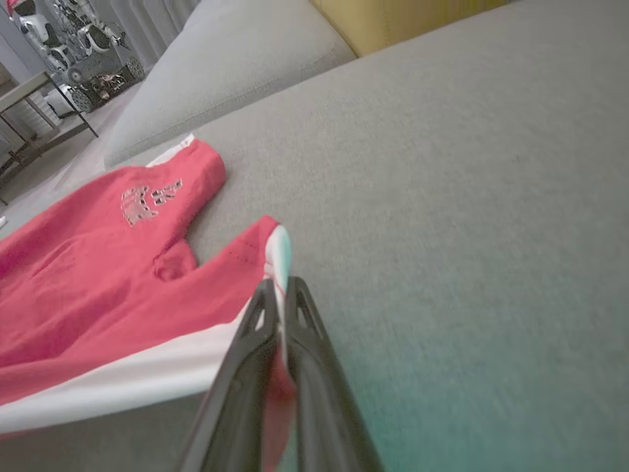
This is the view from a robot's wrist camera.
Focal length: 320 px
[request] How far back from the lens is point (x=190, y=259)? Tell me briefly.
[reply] 211 mm.
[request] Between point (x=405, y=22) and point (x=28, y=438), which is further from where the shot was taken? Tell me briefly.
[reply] Point (x=405, y=22) is deeper.
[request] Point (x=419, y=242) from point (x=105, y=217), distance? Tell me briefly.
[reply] I'd say 263 mm.
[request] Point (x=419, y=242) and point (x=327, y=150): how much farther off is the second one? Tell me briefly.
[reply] Roughly 82 mm farther from the camera.
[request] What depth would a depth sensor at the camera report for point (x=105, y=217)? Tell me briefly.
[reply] Close to 275 mm.
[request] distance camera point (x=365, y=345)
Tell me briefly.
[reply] It's about 156 mm away.
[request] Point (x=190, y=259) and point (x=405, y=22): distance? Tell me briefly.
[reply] My estimate is 514 mm.
